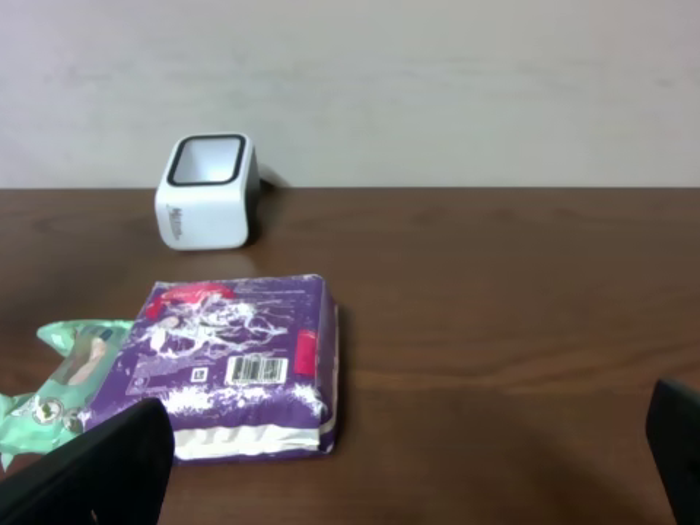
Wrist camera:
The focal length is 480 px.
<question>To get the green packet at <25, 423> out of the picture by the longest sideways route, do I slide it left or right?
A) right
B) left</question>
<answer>A) right</answer>
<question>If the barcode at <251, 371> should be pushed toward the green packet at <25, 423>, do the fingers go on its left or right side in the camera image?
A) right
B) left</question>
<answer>A) right</answer>
